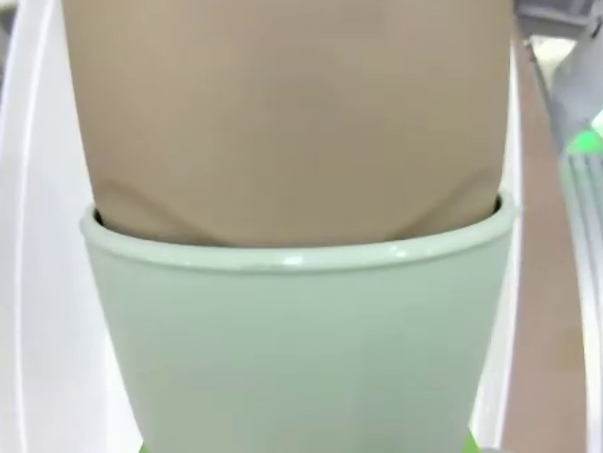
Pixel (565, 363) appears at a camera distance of 40.2 cm.
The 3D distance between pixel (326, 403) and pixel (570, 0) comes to 218.9 cm.
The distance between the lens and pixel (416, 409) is 7.2 cm.
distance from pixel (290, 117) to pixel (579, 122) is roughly 76.5 cm
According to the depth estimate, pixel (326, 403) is 6.6 cm from the camera.
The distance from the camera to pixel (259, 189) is 6.0 cm.
